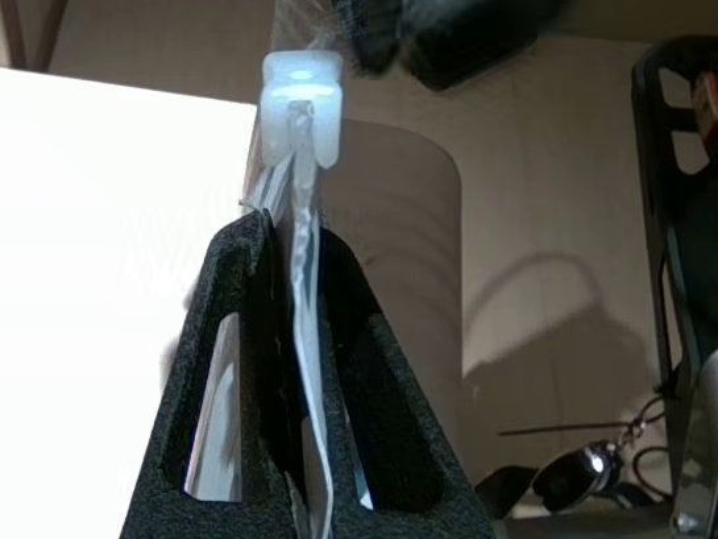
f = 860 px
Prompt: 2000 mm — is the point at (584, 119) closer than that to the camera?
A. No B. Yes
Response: B

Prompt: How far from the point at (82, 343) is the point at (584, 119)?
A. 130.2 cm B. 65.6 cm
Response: A

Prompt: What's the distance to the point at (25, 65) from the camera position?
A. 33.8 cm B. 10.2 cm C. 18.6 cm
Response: A

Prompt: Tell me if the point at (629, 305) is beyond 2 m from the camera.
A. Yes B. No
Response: B

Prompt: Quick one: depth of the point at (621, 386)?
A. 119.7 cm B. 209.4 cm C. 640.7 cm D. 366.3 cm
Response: A

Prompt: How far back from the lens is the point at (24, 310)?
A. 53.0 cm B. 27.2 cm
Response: B

